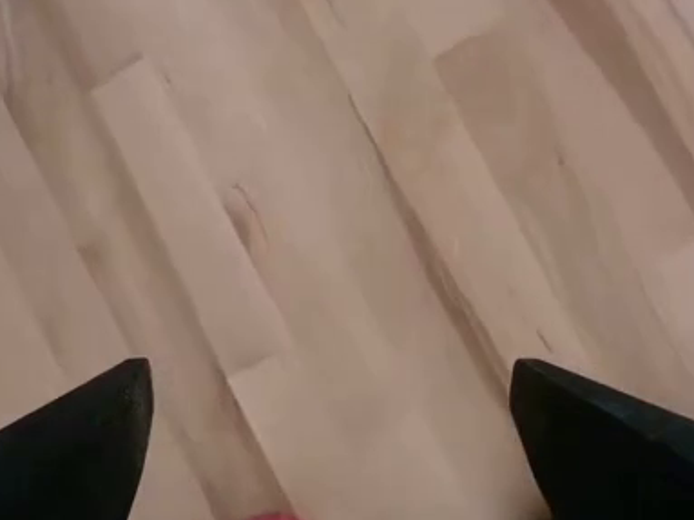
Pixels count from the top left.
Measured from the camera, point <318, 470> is 33 centimetres away.
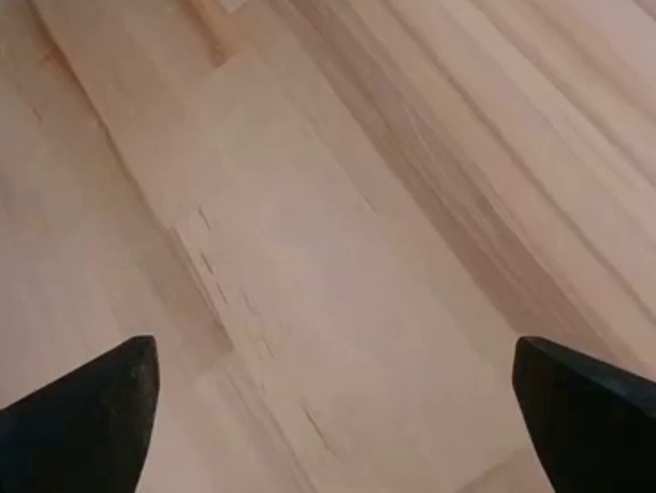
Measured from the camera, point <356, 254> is 28 centimetres away.
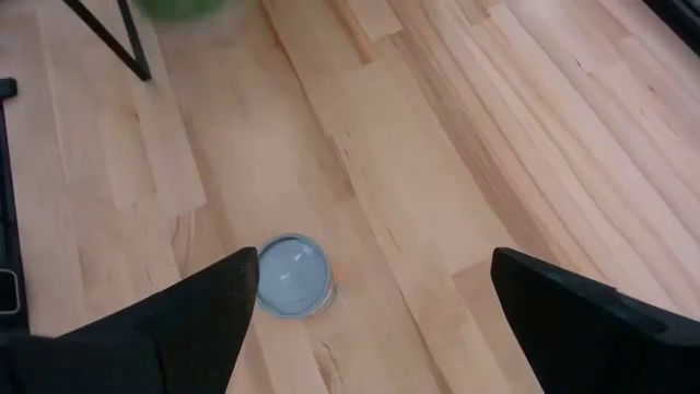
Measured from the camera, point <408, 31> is 41 centimetres away.
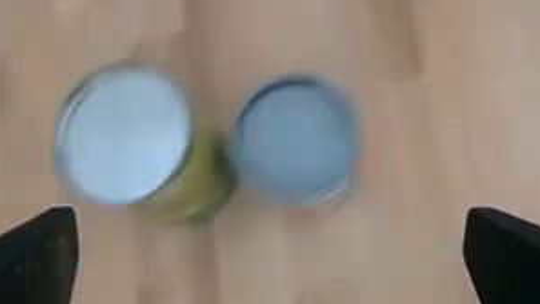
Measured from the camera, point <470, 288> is 32 centimetres away.
